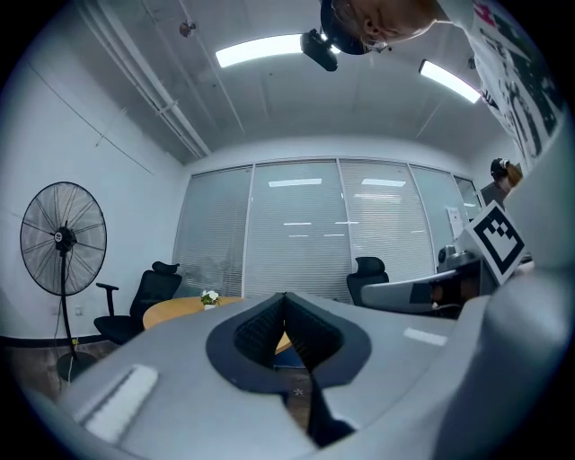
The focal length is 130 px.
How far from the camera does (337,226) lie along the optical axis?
4.587 feet

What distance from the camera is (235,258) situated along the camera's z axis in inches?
57.03

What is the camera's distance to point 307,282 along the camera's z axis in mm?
1284

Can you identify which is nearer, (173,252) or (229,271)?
(229,271)

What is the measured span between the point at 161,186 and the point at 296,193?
6.402 feet

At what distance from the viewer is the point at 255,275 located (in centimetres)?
136.7

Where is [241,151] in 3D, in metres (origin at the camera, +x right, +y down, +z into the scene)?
(-0.676, -1.197, 1.896)

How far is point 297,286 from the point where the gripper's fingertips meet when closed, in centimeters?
129.6

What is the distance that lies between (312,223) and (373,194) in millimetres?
855

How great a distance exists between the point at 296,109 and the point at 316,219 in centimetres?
207.7

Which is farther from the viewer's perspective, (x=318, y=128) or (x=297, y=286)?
(x=318, y=128)

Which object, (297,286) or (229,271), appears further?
(229,271)

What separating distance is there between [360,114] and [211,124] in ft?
9.080

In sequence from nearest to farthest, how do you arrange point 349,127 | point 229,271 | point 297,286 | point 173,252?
point 297,286 → point 229,271 → point 173,252 → point 349,127

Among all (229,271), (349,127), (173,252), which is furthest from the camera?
(349,127)

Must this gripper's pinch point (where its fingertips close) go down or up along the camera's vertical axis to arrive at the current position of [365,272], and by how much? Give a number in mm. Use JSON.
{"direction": "down", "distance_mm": 346}

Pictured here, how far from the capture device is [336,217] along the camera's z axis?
142.8cm

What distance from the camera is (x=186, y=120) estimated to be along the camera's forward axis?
51.93 inches

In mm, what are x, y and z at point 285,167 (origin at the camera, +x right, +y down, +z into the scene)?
(9, -799, 1698)

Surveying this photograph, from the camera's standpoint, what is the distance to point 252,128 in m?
2.028

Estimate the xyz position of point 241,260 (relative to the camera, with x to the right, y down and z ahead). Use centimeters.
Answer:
(-47.8, 35.6, 143.4)

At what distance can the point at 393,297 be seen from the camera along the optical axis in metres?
0.091

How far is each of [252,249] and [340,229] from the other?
3.175ft

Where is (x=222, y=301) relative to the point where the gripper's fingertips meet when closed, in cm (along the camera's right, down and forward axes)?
(-55.4, 59.4, 93.4)

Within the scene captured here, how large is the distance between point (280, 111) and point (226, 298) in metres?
2.946

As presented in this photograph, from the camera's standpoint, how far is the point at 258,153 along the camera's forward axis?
1831 mm

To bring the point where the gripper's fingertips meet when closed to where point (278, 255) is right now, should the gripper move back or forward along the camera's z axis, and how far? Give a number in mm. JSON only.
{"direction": "forward", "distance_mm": 1286}
